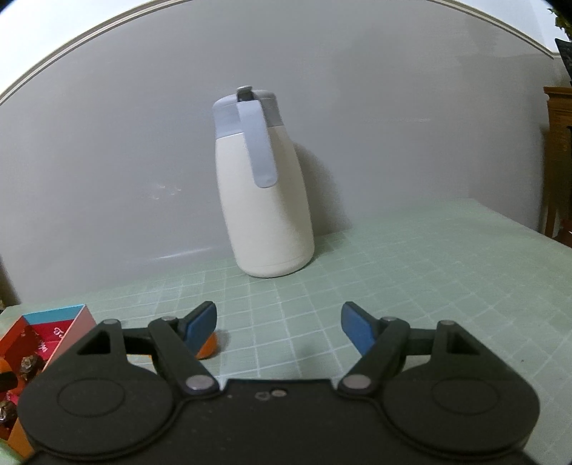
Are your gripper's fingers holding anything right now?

No, there is nothing held between your gripper's fingers.

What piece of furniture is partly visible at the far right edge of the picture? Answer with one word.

Cabinet

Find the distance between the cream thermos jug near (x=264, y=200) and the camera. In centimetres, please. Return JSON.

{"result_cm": 34.2}

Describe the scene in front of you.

A tall cream jug with a pale grey-blue handle stands on a light green tiled-pattern surface against a grey wall. At the left edge is a colourful box with dark reddish items in it, and a small orange object is partly hidden behind your black gripper. A piece of brown wooden furniture is partly visible on the far right.

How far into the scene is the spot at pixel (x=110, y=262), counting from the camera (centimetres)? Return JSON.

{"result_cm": 48.9}

